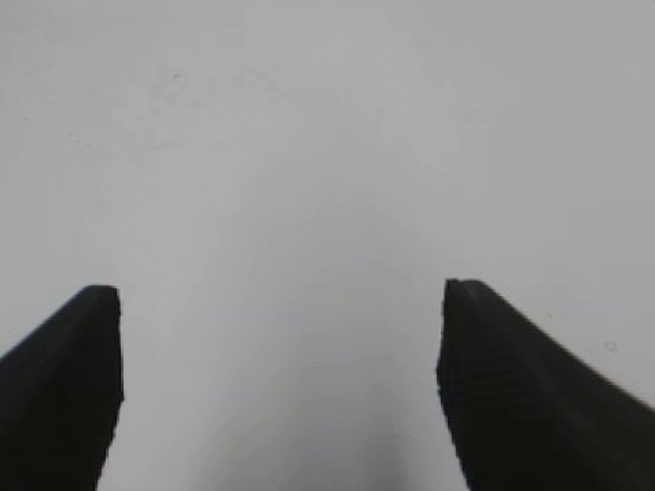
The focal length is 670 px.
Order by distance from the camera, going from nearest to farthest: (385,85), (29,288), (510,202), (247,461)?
1. (247,461)
2. (29,288)
3. (510,202)
4. (385,85)

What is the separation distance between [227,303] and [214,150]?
113mm

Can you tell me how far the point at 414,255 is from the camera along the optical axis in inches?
15.99

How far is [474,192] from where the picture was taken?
1.428 ft

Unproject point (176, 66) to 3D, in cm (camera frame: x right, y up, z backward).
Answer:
(-10.9, 12.9, -47.4)

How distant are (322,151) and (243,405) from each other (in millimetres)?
175

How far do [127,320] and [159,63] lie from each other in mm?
203

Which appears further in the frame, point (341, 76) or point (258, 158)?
point (341, 76)

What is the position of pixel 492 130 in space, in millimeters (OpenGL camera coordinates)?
(113, 79, -464)

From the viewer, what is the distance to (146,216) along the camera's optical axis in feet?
1.330

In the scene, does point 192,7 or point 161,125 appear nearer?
point 161,125

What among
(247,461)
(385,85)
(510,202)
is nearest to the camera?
(247,461)

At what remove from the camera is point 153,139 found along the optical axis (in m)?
0.437

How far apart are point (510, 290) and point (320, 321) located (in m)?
0.112

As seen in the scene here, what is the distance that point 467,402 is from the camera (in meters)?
0.112

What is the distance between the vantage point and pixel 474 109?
47.4 cm

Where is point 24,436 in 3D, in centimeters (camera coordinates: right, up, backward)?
(-3.5, -2.2, -7.9)

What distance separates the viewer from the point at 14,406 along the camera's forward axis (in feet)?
0.264

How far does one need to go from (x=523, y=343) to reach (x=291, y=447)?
0.865ft

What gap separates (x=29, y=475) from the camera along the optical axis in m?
0.081

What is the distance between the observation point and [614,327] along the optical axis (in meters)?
0.393

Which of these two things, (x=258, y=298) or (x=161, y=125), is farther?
(x=161, y=125)

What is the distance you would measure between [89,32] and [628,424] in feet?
1.615
